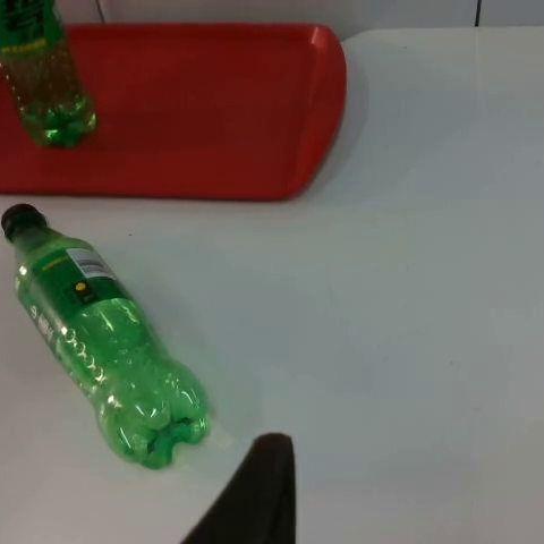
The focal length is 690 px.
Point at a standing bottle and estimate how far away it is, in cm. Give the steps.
Position in the image: (35, 68)
Endpoints: (4, 80), (69, 51)
Apparent size = √((69 − 4)² + (80 − 51)²) = 71 px
True size ≈ 5.8 cm
Distance = focal length × true size ÷ apparent size = 690 × 5.8 ÷ 71 = 56.4 cm
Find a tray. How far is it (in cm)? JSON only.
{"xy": [213, 112], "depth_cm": 65.2}
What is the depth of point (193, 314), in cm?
50.1
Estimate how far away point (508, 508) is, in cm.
39.5
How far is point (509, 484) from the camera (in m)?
0.404
